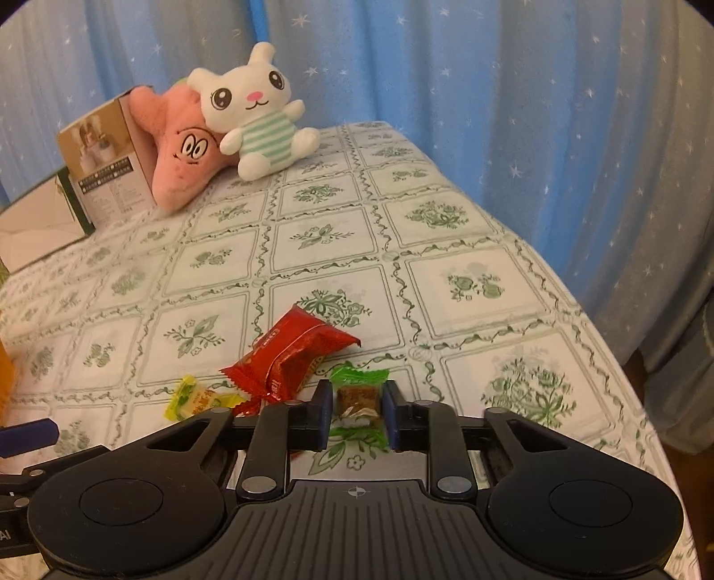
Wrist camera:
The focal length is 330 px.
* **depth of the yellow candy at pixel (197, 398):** 6.7 inches
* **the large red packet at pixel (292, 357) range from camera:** 6.6 inches
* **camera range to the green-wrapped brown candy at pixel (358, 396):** 5.0 inches
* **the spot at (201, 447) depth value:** 2.6 inches
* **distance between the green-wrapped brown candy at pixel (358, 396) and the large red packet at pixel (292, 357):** 2.1 inches
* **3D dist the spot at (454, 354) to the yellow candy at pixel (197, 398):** 5.9 inches
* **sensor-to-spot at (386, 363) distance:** 7.4 inches
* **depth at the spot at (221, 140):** 15.4 inches
